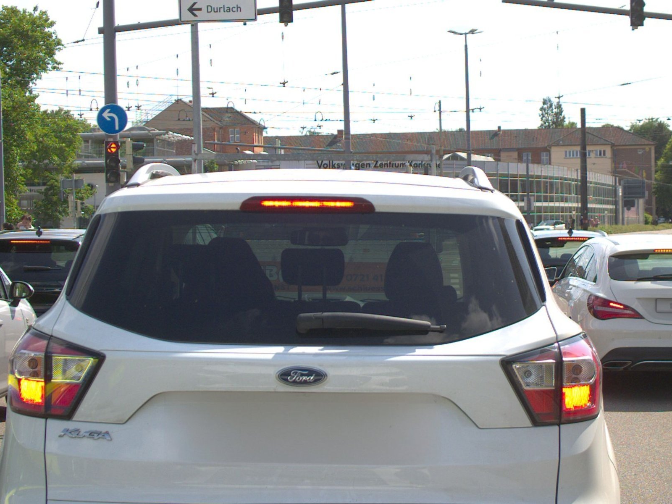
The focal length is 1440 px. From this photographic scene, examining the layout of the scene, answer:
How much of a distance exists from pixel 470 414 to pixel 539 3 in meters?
25.4

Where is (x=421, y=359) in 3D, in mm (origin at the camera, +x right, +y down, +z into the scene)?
(211, 266, 3576)

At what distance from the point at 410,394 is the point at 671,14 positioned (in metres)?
26.0

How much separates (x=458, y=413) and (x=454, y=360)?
14 centimetres

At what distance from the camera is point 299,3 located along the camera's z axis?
90.5 feet

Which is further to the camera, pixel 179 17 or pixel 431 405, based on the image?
pixel 179 17

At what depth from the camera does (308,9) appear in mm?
27955

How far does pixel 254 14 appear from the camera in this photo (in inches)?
1093

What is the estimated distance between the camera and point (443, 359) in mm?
3584

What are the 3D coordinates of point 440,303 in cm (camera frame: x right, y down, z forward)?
(27, 13, 367)

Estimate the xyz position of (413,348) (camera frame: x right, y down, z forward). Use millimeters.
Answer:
(193, 238, 3577)

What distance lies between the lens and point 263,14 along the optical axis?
2777 centimetres

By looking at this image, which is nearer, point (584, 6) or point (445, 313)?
point (445, 313)

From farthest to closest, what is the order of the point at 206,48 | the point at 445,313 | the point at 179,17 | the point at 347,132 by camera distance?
the point at 347,132, the point at 206,48, the point at 179,17, the point at 445,313

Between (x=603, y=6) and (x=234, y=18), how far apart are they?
23.7 ft

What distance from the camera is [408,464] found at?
137 inches

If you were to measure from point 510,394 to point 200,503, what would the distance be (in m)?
0.82

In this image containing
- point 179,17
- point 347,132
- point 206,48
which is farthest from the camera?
point 347,132

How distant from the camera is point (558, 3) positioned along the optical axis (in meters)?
28.1

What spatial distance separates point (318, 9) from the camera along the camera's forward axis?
27.8m

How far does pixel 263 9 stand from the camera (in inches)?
1093

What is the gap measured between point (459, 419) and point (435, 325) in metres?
0.24
